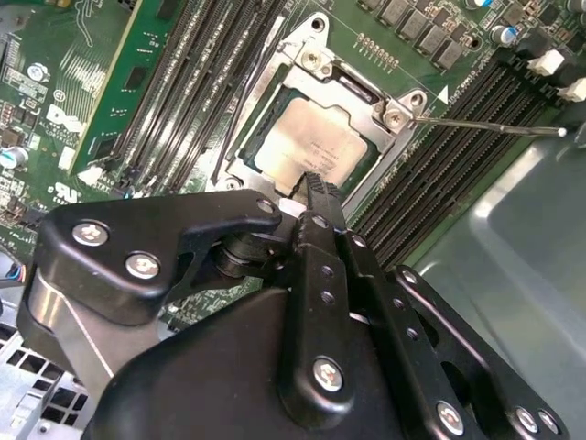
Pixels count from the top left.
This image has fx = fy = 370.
The camera is separated from the cpu cover near (396, 124) by 16.7 cm.
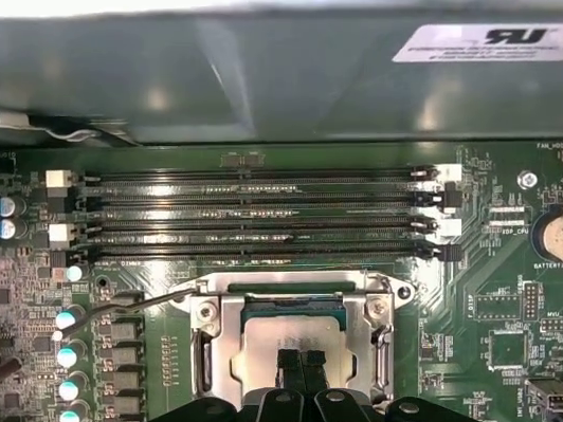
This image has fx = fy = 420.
The camera is separated from the lowered cpu cover near (209, 354) by 17.2 cm.
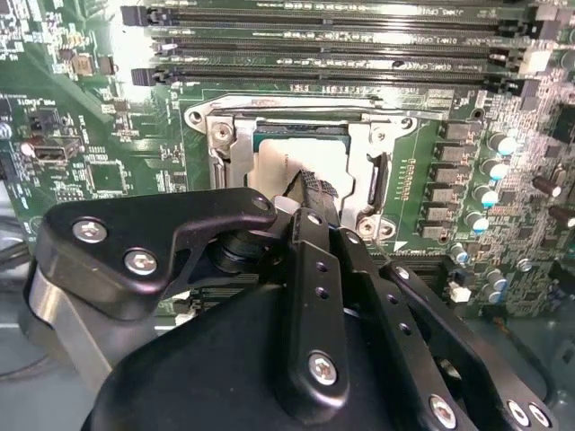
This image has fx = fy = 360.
The camera is separated from the surface at (22, 95) by 15.2 cm.
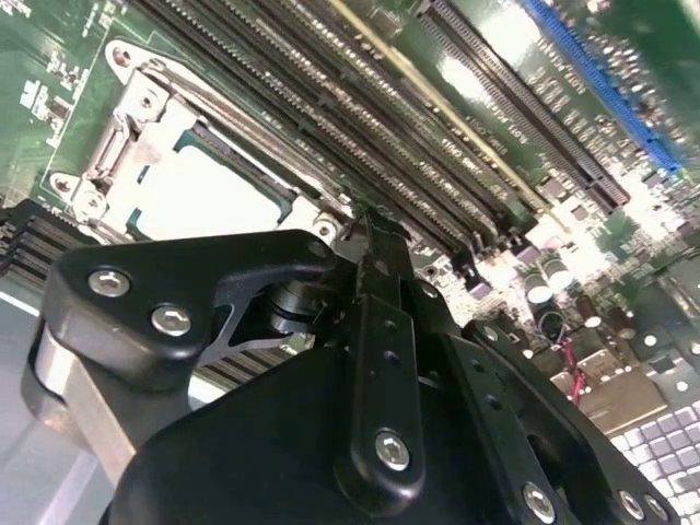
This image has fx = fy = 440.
The camera is separated from the cpu near (202, 199) by 14.8 cm.
